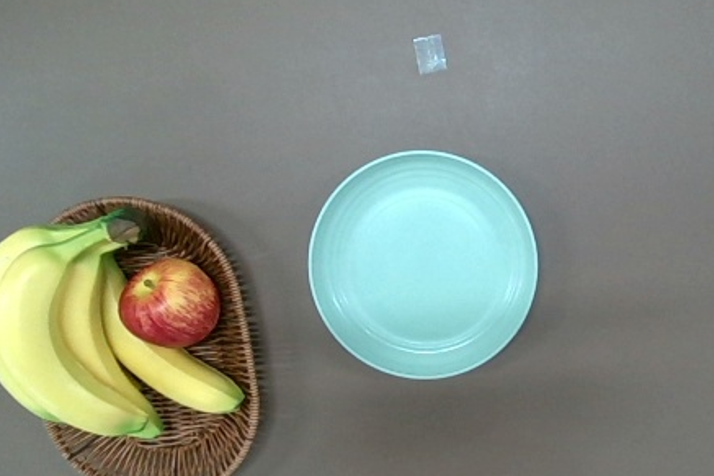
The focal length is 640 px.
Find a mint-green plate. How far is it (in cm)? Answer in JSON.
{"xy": [423, 251], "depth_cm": 56.3}
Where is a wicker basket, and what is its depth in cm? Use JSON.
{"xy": [201, 447], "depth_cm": 59.5}
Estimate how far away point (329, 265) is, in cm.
56.0
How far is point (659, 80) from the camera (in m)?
0.536
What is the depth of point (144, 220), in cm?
53.2
